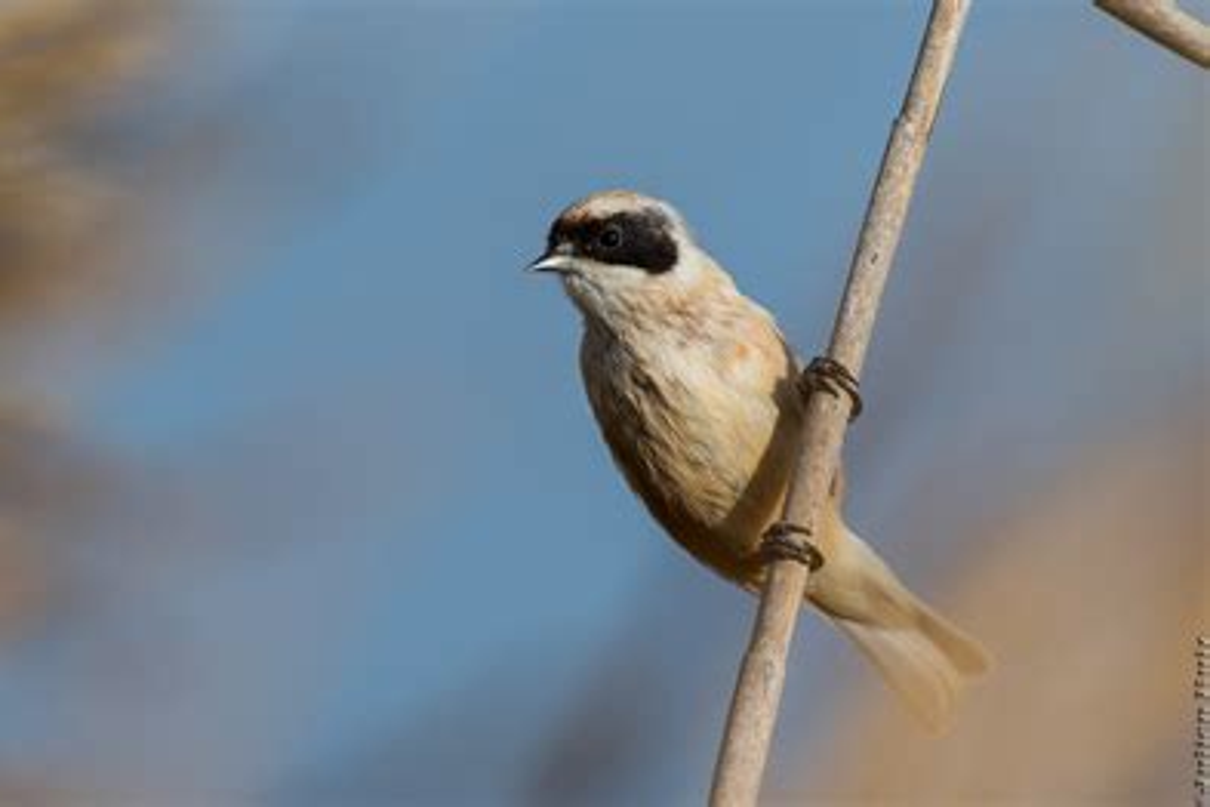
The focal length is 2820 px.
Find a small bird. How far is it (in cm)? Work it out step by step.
Location: (728, 432)
Edges: (568, 210), (943, 728)
Span in pixels = √((943 - 568)² + (728 - 210)²) = 639 px
True span ≈ 10.0 cm
Distance = focal length × true span / span in pixels = 2820 × 10.0 / 639 = 44.1 cm
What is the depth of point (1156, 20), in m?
0.29
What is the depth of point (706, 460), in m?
0.44
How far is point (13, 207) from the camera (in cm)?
28.8
